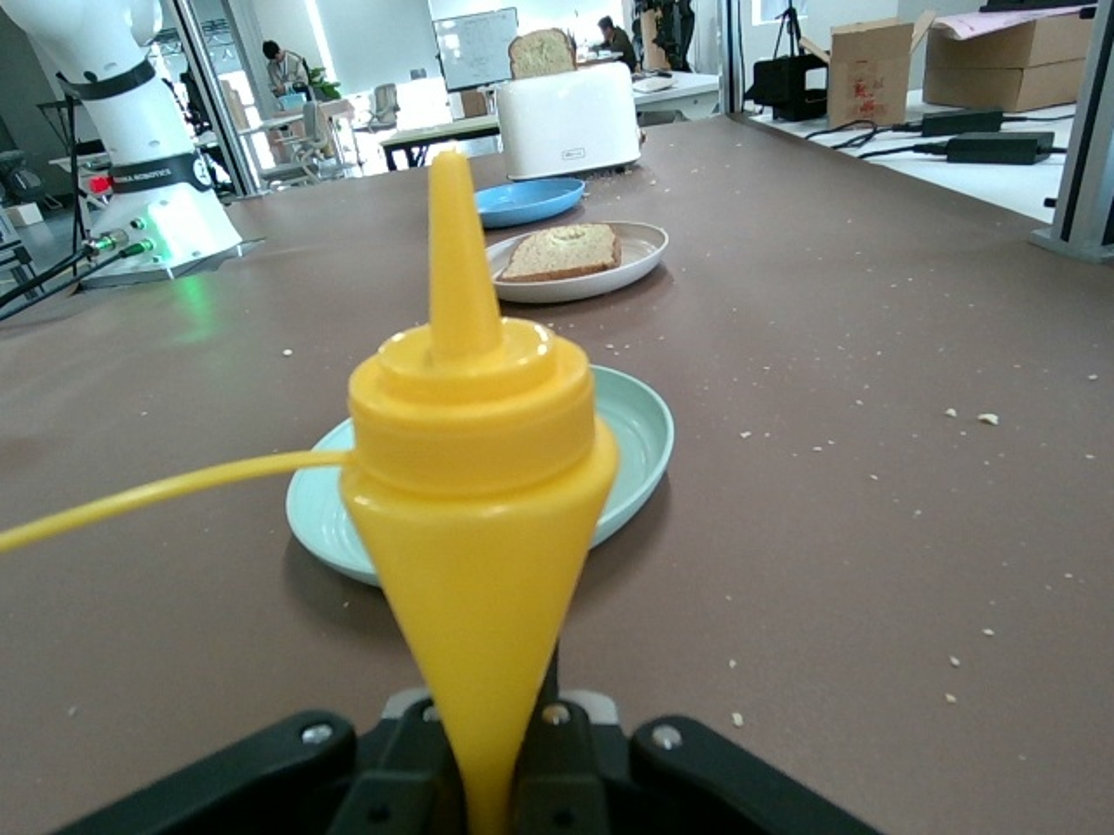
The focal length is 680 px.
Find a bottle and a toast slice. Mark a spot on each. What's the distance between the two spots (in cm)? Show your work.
Bottle: at (477, 479), depth ~ 9.6 cm
Toast slice: at (575, 251), depth ~ 65.7 cm
Difference across the image ~ 17.5 cm
Depth difference = 65.7 - 9.6 = 56.1 cm
Straight-line distance = sqrt(difference across the image**2 + depth difference**2) = sqrt(17.5**2 + 56.1**2) = 58.8 cm
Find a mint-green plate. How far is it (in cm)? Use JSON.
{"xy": [639, 418], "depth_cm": 37.4}
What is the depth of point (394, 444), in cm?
9.6
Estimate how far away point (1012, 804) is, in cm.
18.4
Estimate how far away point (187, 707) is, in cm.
25.9
